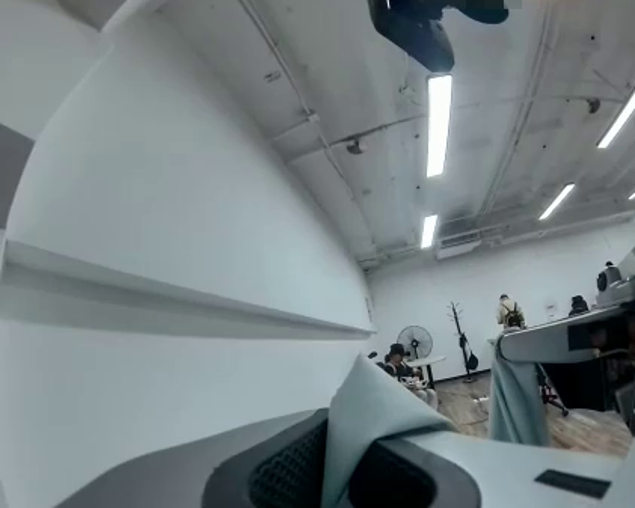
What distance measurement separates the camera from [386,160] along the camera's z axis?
284.7 centimetres

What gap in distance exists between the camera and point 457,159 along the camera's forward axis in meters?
2.95

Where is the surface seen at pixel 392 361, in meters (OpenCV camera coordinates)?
(0.996, 1.394, 2.641)

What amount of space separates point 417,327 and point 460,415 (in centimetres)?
260.8

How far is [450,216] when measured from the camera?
4244mm

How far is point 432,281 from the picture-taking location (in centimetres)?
504.3

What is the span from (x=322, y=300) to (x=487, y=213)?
467.6cm

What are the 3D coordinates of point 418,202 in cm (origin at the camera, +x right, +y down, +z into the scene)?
(173.1, -93.8, 375.0)

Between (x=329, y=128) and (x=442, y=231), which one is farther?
(x=442, y=231)

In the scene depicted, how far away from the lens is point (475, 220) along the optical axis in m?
4.50

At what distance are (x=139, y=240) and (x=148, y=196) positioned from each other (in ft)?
0.60

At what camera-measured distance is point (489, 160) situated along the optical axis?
2965mm

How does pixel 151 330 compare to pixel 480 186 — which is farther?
pixel 480 186

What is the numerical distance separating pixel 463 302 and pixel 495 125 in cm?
371.9

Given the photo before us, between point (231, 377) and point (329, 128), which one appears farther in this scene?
point (329, 128)

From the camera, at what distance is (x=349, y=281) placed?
3565 millimetres

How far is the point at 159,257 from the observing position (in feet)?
2.28

